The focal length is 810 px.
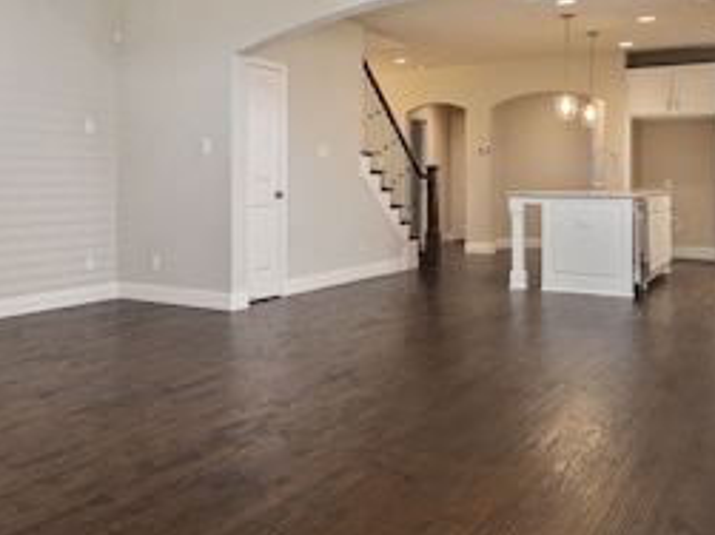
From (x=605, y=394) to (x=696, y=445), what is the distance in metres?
0.77

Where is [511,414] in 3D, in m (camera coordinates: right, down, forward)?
(0.67, 0.65, 4.03)

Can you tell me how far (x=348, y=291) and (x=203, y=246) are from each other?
1.73 meters

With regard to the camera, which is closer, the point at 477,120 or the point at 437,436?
the point at 437,436

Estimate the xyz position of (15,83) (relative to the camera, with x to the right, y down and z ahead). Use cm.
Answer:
(-275, -148, 602)

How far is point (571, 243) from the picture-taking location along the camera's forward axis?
830cm

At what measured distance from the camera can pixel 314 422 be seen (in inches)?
149

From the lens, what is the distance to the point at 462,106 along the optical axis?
12.6 meters

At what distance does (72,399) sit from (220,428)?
89cm

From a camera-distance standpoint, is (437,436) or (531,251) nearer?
(437,436)

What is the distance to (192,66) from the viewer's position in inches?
262

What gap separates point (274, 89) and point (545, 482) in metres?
5.01

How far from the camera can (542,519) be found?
286cm

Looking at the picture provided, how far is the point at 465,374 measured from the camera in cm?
477

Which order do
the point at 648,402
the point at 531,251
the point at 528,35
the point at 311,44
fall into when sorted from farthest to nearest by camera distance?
1. the point at 531,251
2. the point at 528,35
3. the point at 311,44
4. the point at 648,402

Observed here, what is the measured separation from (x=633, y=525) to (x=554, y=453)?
649 mm

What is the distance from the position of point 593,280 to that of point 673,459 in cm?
485

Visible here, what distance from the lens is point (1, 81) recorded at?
5.89 m

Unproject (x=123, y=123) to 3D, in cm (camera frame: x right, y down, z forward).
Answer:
(-215, -132, 704)

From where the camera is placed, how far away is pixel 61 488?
287 cm

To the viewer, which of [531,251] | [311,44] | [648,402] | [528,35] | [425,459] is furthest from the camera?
[531,251]

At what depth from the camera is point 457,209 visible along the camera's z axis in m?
14.5
